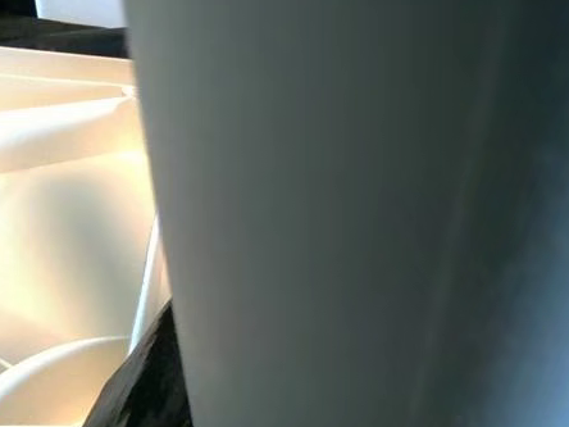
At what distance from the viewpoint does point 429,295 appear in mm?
46

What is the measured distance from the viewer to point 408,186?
0.138 ft

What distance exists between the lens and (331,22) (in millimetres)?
38

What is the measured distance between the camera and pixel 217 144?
4.7 cm

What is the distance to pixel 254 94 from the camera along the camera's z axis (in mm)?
43

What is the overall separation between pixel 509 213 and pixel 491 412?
2.3cm

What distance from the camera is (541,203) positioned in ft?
0.136

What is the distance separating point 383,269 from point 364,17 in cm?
2.1

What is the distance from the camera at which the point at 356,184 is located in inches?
1.70

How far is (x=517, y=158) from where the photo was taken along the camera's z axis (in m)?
0.040

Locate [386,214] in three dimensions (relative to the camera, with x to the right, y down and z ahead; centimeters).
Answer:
(0.9, 0.0, 4.4)

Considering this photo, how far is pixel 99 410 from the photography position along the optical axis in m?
0.064

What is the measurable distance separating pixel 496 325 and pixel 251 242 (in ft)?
0.079

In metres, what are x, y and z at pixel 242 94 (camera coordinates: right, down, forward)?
(-0.004, -0.010, 0.043)

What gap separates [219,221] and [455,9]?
0.090 ft

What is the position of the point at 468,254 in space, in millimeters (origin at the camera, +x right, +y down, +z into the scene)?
(16, 4, 44)
